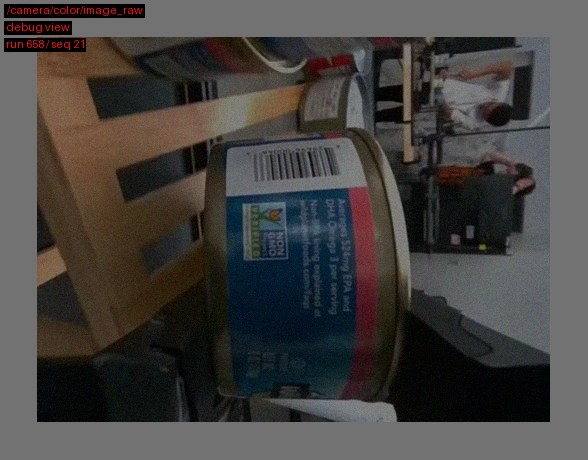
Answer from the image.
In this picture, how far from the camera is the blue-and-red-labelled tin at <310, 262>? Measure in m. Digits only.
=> 0.077
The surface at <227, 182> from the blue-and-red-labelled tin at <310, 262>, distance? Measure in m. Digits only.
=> 0.028
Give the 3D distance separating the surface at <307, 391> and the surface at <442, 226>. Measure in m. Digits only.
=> 2.896
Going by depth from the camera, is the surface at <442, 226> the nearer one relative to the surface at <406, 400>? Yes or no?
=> No
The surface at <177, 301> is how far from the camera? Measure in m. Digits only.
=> 0.081
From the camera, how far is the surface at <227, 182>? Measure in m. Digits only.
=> 0.083
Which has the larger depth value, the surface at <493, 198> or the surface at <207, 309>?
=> surface at <493, 198>
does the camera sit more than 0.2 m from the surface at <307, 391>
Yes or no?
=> No
